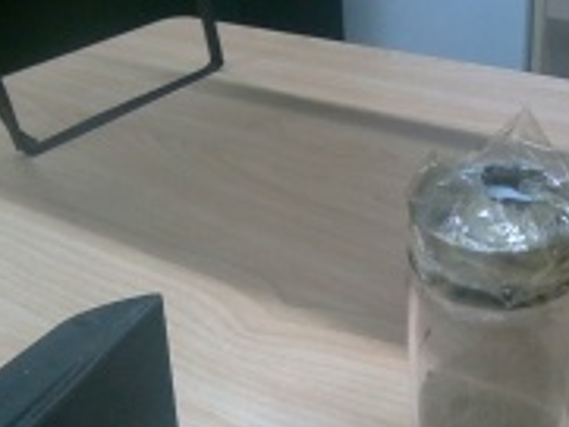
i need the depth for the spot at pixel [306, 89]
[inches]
Approximately 26.2 in.
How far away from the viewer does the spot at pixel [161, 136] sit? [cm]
Approximately 60.5 cm.
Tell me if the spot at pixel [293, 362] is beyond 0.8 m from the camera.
No.
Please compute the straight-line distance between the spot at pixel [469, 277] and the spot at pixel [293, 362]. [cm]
Approximately 15.7 cm.
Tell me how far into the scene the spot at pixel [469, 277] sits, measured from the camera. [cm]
Approximately 20.3 cm.
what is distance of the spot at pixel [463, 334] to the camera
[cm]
Approximately 21.6 cm.
